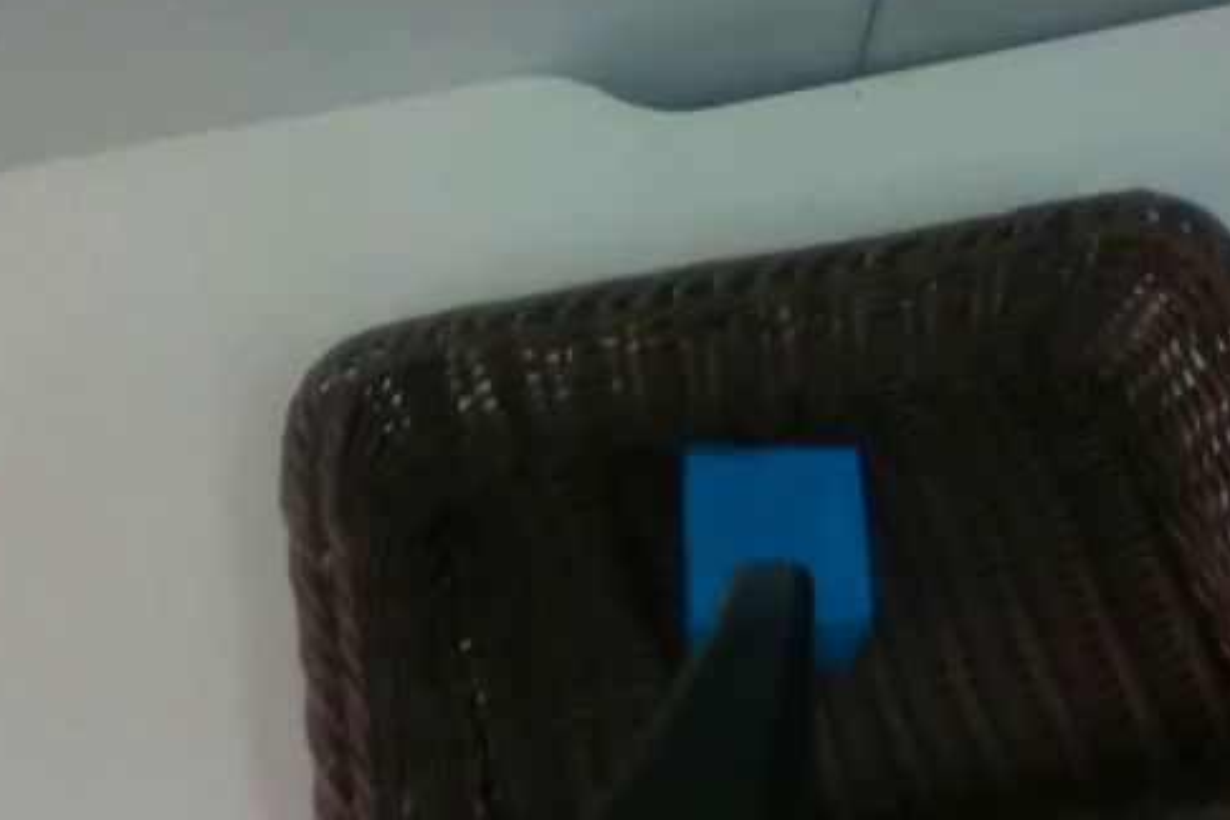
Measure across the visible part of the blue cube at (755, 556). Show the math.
True size ≈ 5.0 cm
Endpoints: (684, 556), (869, 556)
Size in pixels = 869 - 684 = 185 px
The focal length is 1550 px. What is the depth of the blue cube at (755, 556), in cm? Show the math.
Depth = focal length * true size / size in pixels = 1550 * 5.0 / 185 = 41.9 cm
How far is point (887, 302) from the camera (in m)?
0.47
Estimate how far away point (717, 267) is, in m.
0.46
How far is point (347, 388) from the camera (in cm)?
42.7
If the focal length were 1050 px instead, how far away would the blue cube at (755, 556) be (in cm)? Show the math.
Depth = focal length * true size / size in pixels = 1050 * 5.0 / 185 = 28.4 cm
